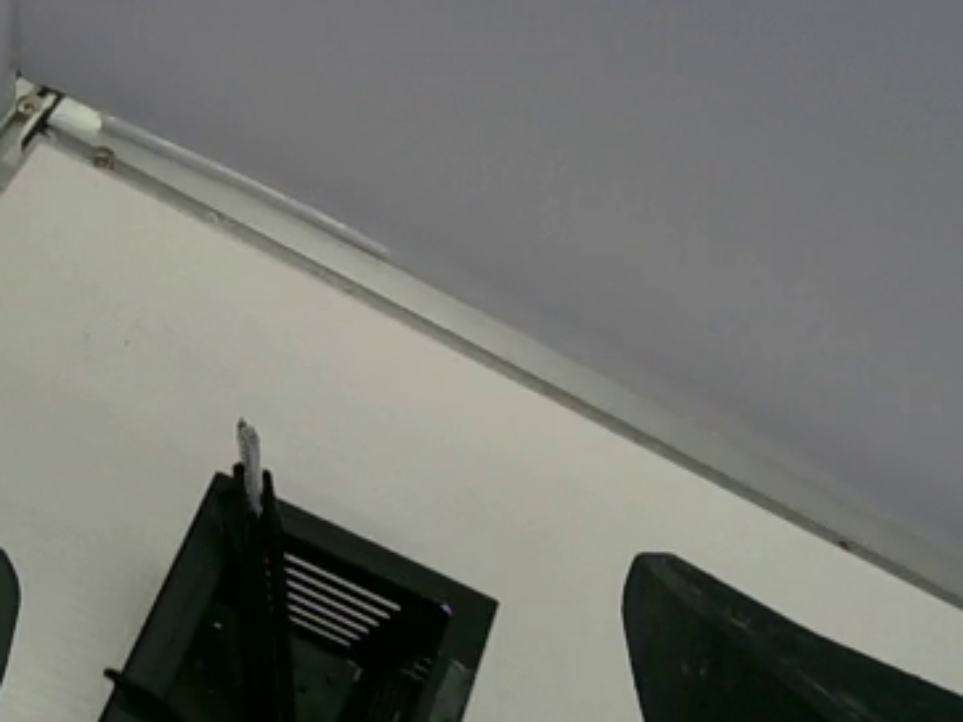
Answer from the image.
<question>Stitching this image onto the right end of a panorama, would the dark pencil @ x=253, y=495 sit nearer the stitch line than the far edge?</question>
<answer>Yes.</answer>
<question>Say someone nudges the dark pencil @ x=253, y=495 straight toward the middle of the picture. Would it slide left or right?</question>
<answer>Right.</answer>
